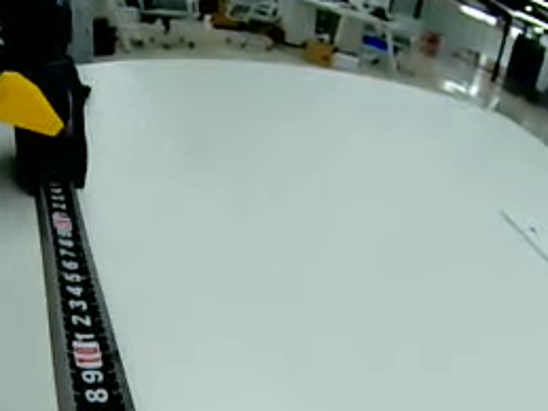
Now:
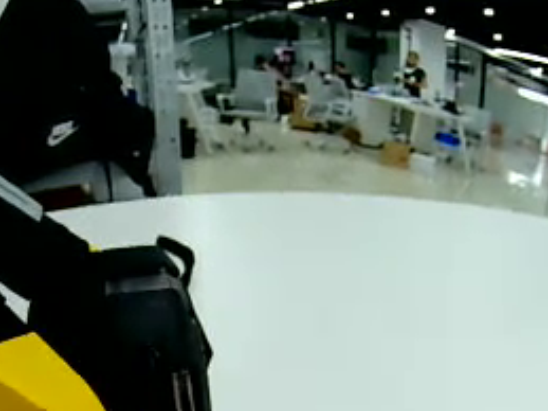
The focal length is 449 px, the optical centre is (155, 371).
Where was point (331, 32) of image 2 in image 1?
out of view
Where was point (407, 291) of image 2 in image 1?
[239, 98]
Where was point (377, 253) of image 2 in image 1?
[226, 83]
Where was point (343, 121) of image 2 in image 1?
[267, 21]
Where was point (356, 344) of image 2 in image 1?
[192, 115]
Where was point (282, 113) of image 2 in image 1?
[204, 12]
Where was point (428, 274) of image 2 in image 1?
[261, 93]
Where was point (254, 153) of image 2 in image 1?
[174, 49]
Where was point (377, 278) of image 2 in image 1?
[219, 93]
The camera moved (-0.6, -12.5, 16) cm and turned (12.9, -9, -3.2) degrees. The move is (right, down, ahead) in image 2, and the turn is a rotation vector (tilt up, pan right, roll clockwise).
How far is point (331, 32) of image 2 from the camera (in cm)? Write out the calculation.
In image 1: out of view, so can't triangulate
Depth ≈ 407.9 cm
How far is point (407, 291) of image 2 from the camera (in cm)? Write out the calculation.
In image 1: (239, 98)
Lens distortion: too large to triangulate
Depth ≈ 26.3 cm
